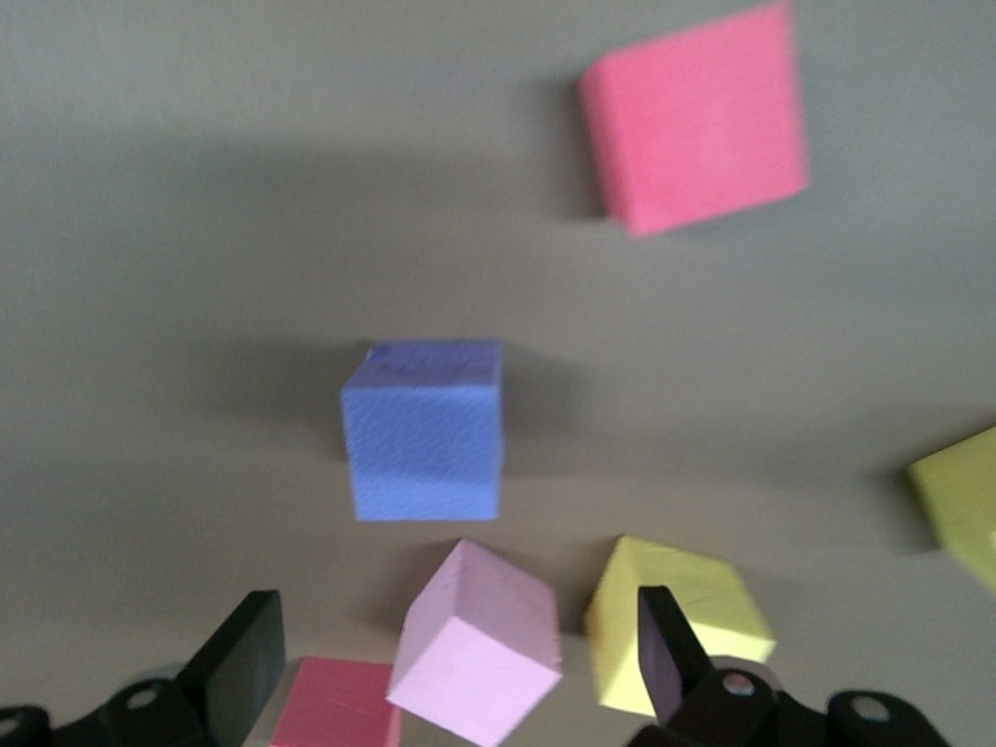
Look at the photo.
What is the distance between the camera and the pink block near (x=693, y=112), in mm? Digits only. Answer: 195
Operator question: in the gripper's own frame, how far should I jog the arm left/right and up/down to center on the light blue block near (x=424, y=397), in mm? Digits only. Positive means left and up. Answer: +18, +44
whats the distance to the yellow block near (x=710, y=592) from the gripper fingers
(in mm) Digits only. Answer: 182
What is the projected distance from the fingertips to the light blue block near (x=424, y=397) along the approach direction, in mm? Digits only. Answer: 69
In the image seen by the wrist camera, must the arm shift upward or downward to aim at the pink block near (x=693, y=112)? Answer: up
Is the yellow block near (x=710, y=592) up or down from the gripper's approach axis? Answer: down
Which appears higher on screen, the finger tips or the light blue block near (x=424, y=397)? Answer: the light blue block near (x=424, y=397)
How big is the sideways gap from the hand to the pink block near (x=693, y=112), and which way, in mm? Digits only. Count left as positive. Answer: -74
